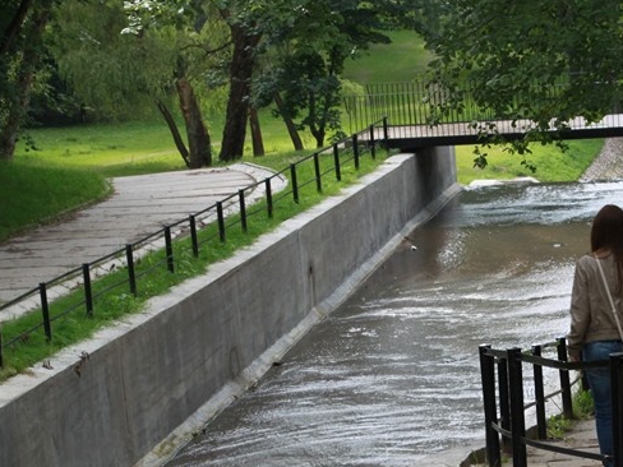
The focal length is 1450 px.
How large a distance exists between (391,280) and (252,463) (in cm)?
1121

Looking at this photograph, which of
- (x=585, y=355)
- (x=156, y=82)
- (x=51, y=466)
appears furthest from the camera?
(x=156, y=82)

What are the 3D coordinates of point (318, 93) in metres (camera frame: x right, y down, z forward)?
(0.17, -3.33, 34.64)

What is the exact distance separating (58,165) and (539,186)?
45.2 ft

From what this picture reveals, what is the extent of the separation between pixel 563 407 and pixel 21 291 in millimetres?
8989

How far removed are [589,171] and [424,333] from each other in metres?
27.9

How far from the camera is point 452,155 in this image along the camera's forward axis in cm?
3971

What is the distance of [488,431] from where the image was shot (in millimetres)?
7609

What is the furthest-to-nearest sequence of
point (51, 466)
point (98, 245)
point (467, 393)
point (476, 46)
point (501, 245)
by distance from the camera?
1. point (501, 245)
2. point (98, 245)
3. point (467, 393)
4. point (51, 466)
5. point (476, 46)

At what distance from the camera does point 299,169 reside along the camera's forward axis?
3025 cm

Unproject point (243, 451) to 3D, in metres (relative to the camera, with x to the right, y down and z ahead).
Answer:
(-0.73, 2.34, 15.54)

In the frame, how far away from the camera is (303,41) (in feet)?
45.2

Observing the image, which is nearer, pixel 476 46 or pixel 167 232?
pixel 476 46

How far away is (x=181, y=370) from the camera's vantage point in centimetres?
1695

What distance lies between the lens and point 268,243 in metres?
21.3

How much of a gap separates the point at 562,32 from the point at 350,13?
22.8m

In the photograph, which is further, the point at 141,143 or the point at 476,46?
the point at 141,143

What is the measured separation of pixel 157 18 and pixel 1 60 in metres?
9.26

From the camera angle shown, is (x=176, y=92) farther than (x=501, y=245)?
Yes

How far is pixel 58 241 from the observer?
875 inches

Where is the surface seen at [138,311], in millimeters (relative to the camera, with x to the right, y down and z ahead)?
(-1944, 886, 16421)

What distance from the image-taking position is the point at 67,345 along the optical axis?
14603 mm

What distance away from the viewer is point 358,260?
2659 cm
